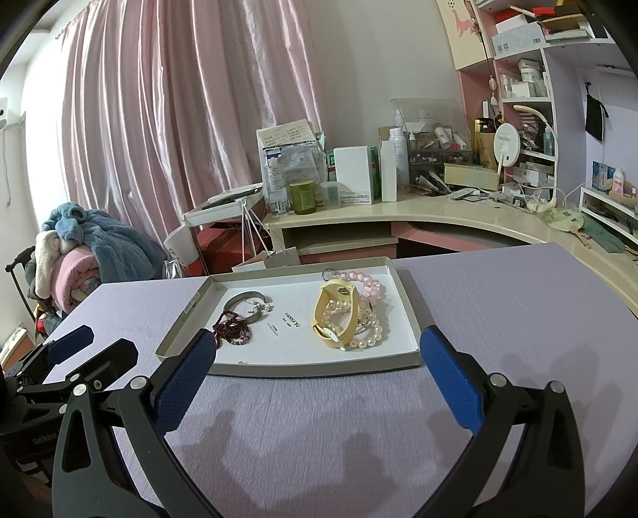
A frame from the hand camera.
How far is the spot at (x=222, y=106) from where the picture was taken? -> 81.5 centimetres or so.
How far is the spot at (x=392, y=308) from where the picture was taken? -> 29.3 centimetres or so.
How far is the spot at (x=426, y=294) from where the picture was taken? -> 30.7 centimetres or so.
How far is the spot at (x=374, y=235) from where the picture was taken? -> 75.4 centimetres or so.
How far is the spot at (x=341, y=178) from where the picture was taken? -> 73.7 centimetres or so.
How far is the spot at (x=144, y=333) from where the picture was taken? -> 30.5 centimetres or so.
